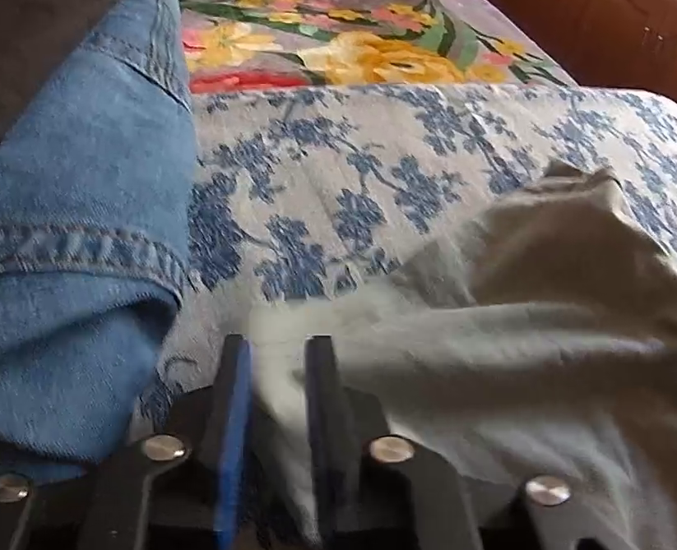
**Distance from camera to the surface at column 441, row 161 minus distance to the surface at column 287, row 332: what is it, in centimetres? Roughly is fine.**
roughly 9 centimetres

**Determine whether the surface at column 33, row 27 is located at a distance greater than 20 centimetres from the camera. (Y/N)**
N

**distance from camera to the surface at column 86, row 107, in centimetres? Roughly is fine.**
roughly 11 centimetres

